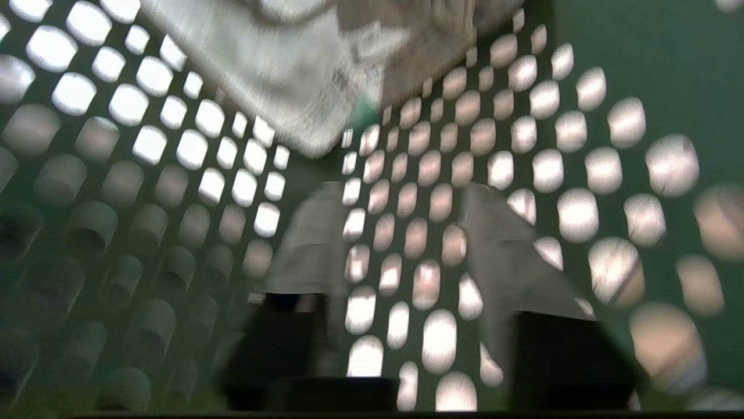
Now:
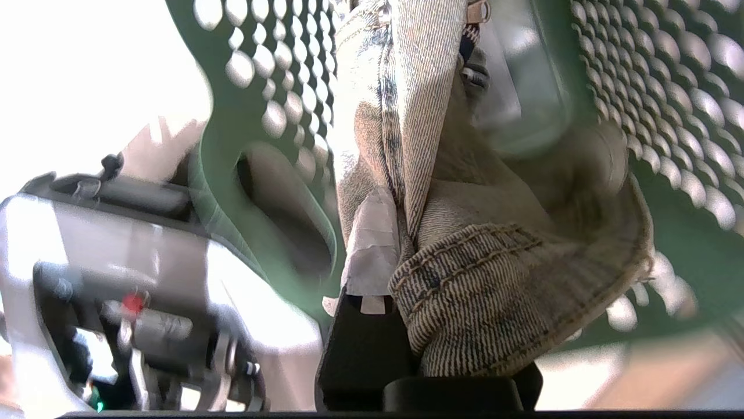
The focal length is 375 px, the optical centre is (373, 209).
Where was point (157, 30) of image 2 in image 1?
out of view
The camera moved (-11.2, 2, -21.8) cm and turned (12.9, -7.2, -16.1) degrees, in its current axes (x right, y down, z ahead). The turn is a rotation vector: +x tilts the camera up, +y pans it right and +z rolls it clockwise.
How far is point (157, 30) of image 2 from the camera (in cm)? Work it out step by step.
Same point in image 1: out of view, so can't triangulate
Depth ≈ 51.4 cm
